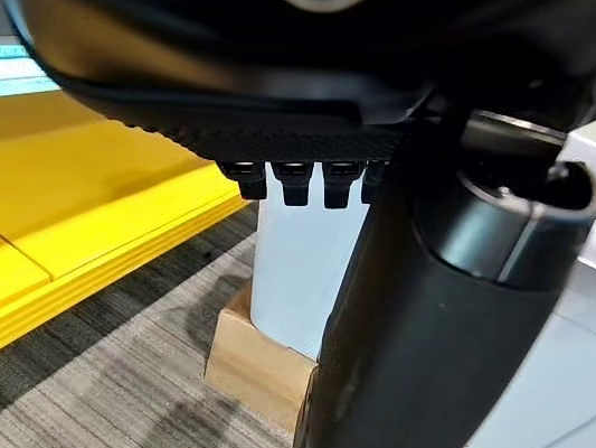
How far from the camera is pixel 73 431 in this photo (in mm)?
485

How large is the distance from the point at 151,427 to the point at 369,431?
54.2 centimetres

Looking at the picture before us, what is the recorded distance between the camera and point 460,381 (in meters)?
0.065

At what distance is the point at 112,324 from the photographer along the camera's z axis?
60.4cm

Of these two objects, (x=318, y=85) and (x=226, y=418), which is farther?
(x=226, y=418)

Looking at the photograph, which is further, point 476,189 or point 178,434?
point 178,434

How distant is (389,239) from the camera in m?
0.063

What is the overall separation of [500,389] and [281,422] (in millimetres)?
540

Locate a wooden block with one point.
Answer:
(255, 360)

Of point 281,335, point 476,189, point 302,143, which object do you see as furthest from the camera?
point 281,335

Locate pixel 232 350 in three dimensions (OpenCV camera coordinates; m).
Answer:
(-0.097, 0.184, 0.500)

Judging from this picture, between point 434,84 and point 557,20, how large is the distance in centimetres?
1.6

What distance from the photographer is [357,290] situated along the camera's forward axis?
0.072 m

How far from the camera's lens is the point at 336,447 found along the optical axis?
0.274 ft

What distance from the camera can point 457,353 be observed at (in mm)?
62

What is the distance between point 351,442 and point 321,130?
0.238ft

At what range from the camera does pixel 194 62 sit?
52 millimetres

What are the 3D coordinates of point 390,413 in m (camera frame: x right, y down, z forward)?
(0.020, 0.041, 0.073)
